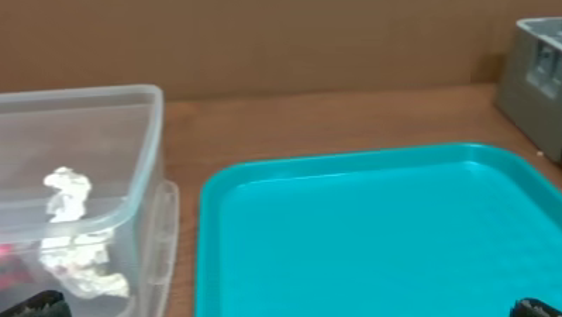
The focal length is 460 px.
Let me know the depth of the point at x=499, y=162. [inches] No need to be exact.
Answer:
17 inches.
Compute the depth of the point at x=127, y=261 in camera coordinates. [inches] No need to be exact.
Answer:
10 inches.
Which is at a greater distance from the camera, the point at x=369, y=295 or the point at x=97, y=310?
Answer:
The point at x=369, y=295.
I need to know if the point at x=390, y=96 is closer than 50 inches to the camera. Reply YES or NO.
Answer:
YES.
Is the point at x=341, y=282 nearer the camera than the point at x=157, y=69 is? Reply YES or NO.
Answer:
YES.
Can you measure the point at x=97, y=310 to the point at x=157, y=69? [inches] No need to be exact.
Answer:
16 inches.
